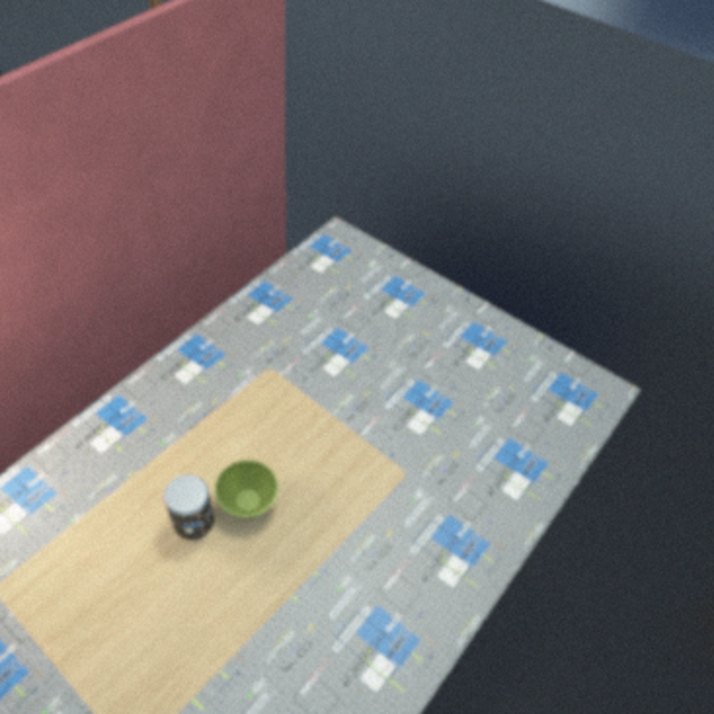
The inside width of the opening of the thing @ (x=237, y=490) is 104 mm.
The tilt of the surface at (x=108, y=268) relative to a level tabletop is 90°.
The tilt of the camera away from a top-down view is 40°.
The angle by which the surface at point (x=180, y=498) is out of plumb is 89°.
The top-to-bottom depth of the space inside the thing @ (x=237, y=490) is 50 mm.
